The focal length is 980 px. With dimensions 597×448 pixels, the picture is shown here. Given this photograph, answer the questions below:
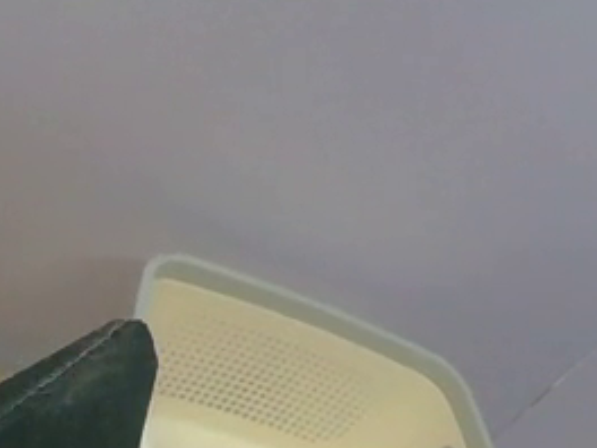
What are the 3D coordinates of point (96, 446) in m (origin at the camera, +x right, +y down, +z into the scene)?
(-0.024, 0.028, 0.128)

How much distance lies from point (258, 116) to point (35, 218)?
0.667 ft

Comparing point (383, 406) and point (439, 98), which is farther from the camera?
point (383, 406)

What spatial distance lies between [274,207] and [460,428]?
0.292 metres

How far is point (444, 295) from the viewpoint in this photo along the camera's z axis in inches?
40.16

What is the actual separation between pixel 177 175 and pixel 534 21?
1.075 feet

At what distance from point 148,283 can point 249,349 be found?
0.164m

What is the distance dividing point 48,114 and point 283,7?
0.648 ft

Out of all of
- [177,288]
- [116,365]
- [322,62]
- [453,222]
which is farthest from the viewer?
[453,222]

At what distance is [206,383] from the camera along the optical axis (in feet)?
3.163

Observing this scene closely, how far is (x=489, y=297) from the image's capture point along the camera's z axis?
1040 mm

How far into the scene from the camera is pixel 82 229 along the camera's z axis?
865 millimetres

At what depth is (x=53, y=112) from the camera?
0.777 m

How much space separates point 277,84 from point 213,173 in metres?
0.102

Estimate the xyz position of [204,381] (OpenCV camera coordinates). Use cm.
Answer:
(-8.5, 14.9, 96.1)

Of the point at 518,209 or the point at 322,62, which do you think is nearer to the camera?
the point at 322,62

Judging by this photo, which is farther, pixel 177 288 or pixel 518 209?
pixel 518 209

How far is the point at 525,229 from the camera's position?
97.8 cm

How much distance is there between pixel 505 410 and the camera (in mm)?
1200

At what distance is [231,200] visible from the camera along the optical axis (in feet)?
2.866

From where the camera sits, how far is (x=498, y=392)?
1.170 metres

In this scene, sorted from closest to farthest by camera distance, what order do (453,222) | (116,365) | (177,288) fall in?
1. (116,365)
2. (177,288)
3. (453,222)

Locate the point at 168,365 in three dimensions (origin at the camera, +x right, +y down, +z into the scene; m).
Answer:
(-0.116, 0.130, 0.937)
